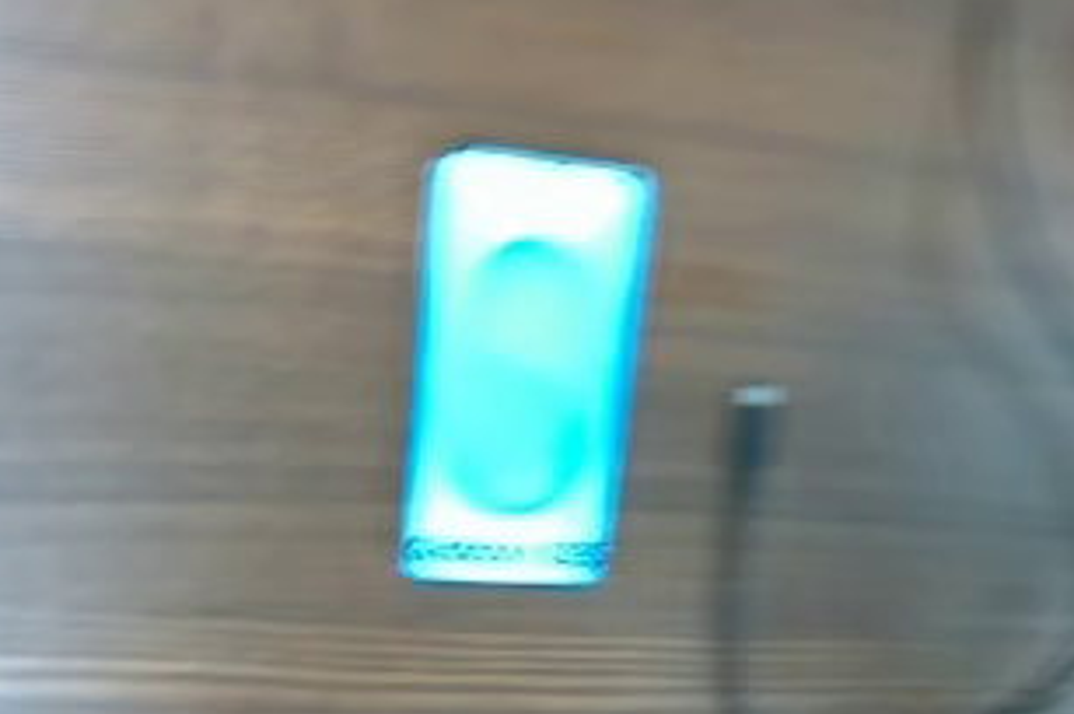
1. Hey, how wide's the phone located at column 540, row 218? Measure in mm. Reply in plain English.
Around 75 millimetres, I'd say.
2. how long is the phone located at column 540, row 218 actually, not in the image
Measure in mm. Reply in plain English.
147 millimetres.
